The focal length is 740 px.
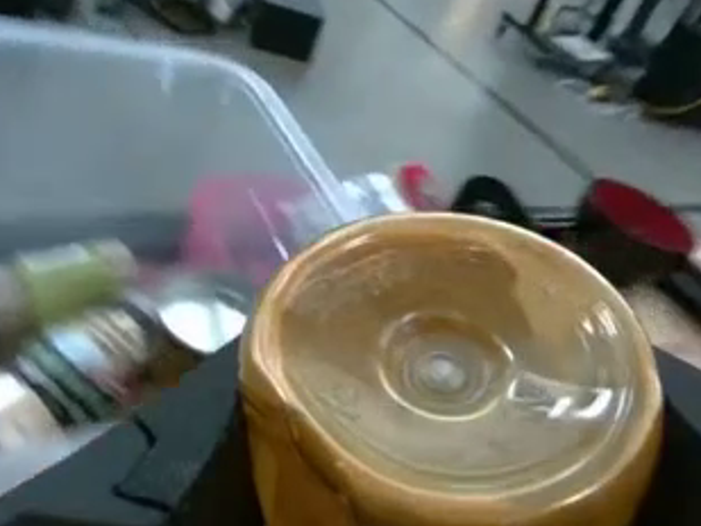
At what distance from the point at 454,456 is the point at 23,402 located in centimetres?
22.9

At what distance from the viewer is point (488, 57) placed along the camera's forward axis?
404.6 cm

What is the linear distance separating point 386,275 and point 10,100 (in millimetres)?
322

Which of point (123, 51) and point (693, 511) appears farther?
point (123, 51)

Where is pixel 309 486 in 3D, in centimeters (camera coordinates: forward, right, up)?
(7.3, -0.4, -2.2)

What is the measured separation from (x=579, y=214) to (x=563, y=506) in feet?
2.136

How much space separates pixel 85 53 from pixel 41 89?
2.8 cm

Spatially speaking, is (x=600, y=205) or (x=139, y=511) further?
(x=600, y=205)

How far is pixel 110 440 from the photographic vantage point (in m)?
0.070

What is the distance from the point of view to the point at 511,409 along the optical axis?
0.077 m

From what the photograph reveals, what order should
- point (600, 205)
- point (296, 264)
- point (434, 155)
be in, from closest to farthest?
point (296, 264) → point (600, 205) → point (434, 155)

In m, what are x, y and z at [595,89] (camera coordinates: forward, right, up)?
(4.214, 1.422, 1.012)

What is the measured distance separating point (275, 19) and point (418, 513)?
3.219 m

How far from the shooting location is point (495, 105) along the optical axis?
3556 millimetres

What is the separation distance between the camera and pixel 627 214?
2.224 ft

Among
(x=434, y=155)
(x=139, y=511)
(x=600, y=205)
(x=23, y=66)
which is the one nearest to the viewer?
(x=139, y=511)

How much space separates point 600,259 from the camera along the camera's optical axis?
666mm

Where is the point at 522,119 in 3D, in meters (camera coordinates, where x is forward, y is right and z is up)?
(3.522, 0.833, 0.700)

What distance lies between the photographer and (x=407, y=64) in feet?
11.663

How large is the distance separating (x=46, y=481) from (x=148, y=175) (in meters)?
0.372

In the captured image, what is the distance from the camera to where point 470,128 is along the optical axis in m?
3.208

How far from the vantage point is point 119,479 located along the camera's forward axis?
64 millimetres
